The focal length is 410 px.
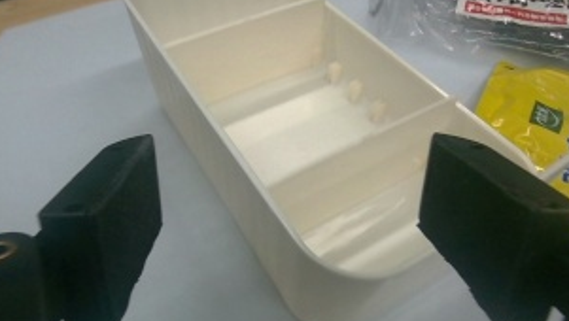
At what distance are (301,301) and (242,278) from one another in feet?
0.170

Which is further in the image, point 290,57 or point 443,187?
point 290,57

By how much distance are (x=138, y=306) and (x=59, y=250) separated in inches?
6.13

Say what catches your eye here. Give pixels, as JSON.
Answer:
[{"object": "box", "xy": [188, 104]}]

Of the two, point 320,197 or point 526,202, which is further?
point 320,197

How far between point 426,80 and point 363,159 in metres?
0.072

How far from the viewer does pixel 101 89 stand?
1.050ft

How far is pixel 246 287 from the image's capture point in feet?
0.712

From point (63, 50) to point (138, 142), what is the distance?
1.037 feet

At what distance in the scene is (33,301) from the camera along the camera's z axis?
0.058 meters

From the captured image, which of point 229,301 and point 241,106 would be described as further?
point 241,106

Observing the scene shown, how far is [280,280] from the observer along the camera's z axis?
0.633 ft

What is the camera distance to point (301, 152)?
0.280 meters

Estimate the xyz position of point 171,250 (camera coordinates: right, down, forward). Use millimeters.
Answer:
(-65, 52, 231)

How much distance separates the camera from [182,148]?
281 mm

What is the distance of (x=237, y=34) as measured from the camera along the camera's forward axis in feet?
0.905

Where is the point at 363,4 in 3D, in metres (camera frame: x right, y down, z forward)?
(0.076, -0.150, 0.405)

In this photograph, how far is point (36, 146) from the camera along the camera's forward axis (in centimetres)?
28.0
